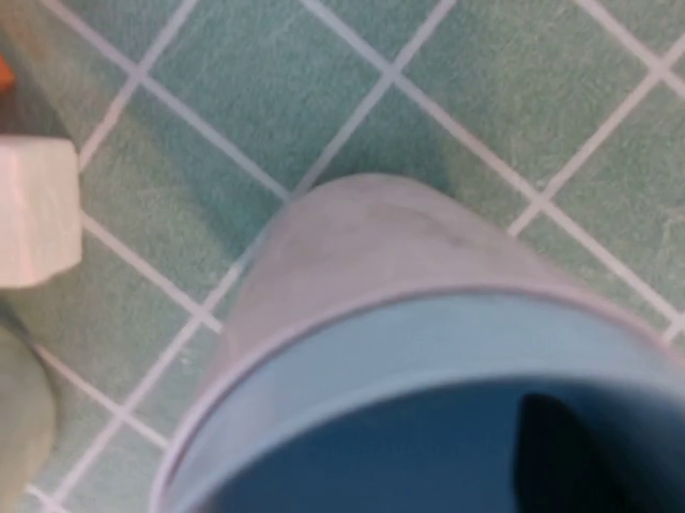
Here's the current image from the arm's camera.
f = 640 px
The spot at pixel (352, 103) is at a depth of 16.7 cm.
Depth-wise, of the spot at pixel (17, 320) and the spot at pixel (516, 53), the nearer is the spot at pixel (516, 53).
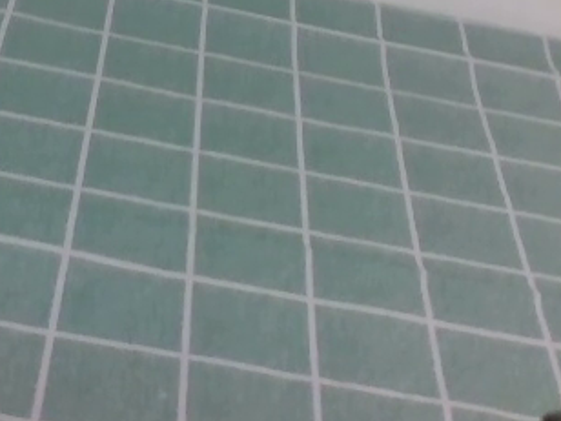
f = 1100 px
The spot at pixel (357, 296) is at a depth of 42.4 cm.
Depth-wise, of the spot at pixel (392, 365) and the spot at pixel (106, 4), the nearer is the spot at pixel (392, 365).
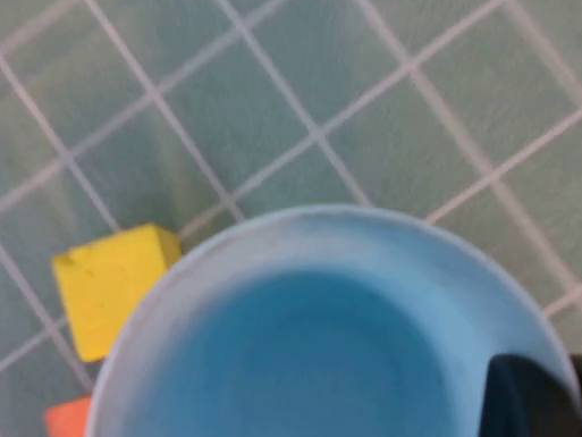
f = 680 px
The spot at pixel (580, 378) is at a depth of 10.5 cm.
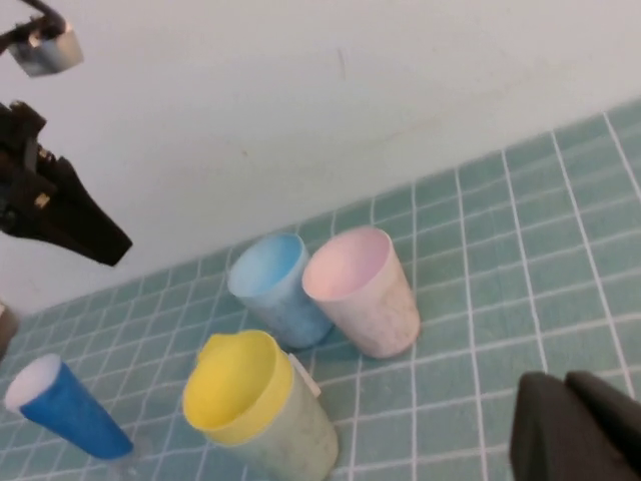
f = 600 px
The spot at pixel (337, 103) is at a depth of 58.7 cm.
